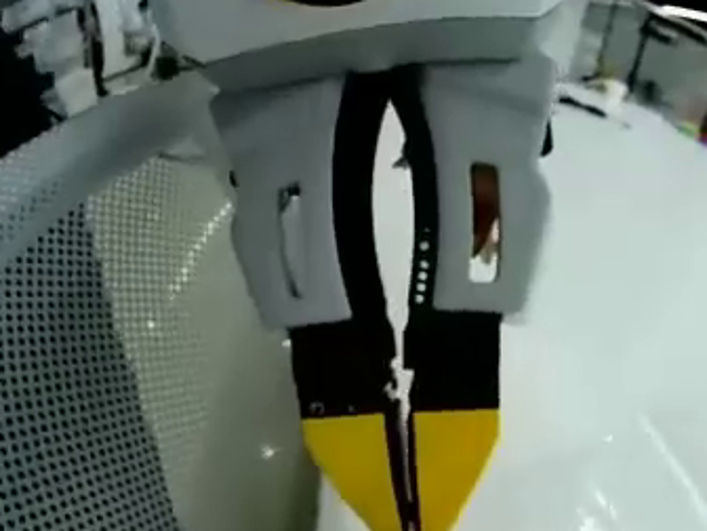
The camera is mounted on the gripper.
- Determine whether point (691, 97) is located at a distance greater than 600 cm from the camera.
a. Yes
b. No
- b.
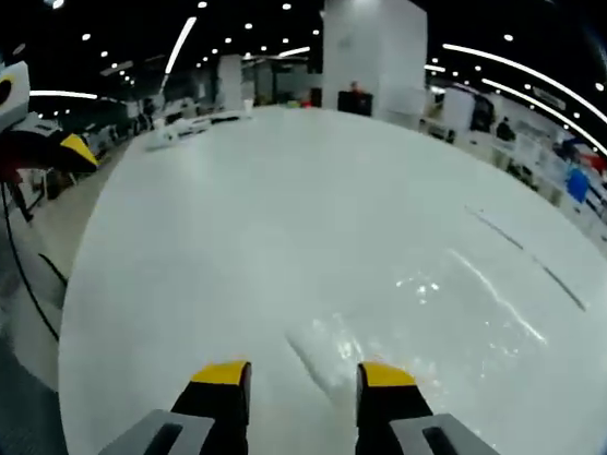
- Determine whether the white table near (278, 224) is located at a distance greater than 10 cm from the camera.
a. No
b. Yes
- b.
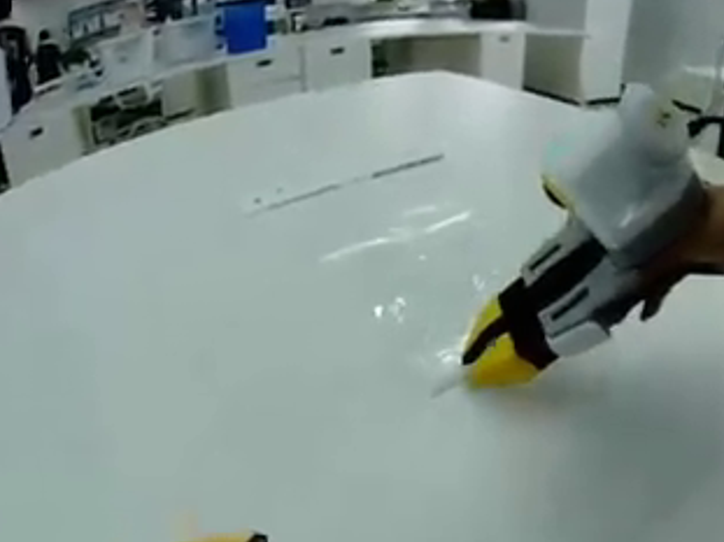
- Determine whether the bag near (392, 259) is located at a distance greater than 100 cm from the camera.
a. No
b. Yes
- a.
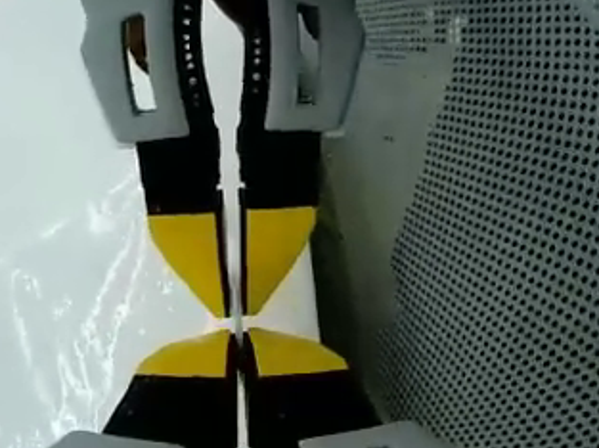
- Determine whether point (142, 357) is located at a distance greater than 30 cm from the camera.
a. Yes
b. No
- b.
